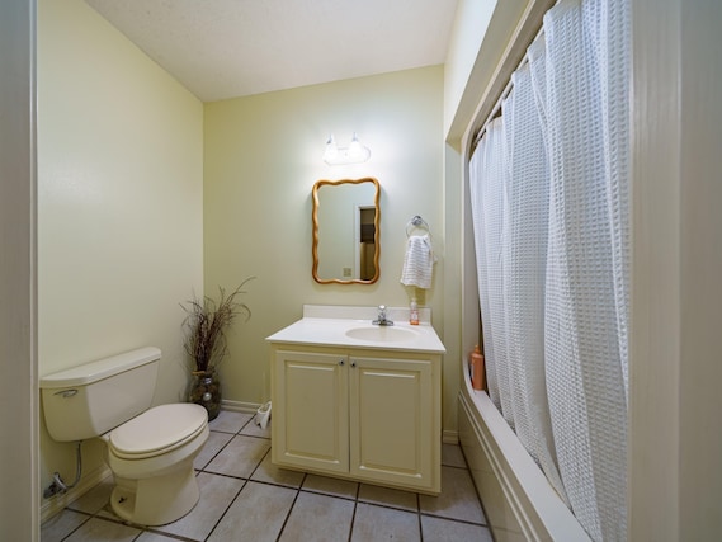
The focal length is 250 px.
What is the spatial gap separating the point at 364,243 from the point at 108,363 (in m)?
1.52

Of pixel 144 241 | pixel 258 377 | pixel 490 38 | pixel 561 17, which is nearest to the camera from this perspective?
pixel 561 17

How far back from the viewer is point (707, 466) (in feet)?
0.98

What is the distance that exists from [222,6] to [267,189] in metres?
0.92

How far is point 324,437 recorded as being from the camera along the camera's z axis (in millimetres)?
1224

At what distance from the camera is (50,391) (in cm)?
101

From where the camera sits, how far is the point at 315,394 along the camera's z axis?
122 cm

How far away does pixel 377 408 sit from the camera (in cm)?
117

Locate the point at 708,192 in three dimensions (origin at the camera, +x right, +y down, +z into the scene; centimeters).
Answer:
(39, -9, 30)

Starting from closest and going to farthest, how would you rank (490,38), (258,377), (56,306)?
(490,38) < (56,306) < (258,377)

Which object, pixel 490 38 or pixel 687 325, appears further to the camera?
pixel 490 38

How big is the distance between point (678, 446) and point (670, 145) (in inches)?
14.2

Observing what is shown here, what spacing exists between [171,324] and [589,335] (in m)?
2.10

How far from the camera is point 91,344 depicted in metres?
1.19

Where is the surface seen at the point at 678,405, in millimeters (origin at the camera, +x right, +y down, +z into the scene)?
(380, 162, 316)

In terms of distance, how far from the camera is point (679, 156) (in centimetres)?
31

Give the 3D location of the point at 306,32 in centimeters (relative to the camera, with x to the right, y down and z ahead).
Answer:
(-31, -132, 137)

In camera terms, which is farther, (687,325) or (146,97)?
(146,97)

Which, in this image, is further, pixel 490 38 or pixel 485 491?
pixel 485 491

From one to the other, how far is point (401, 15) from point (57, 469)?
2737 millimetres

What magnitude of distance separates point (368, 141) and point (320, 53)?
0.56 meters

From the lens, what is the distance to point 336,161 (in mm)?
1695

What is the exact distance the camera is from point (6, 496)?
0.86 ft
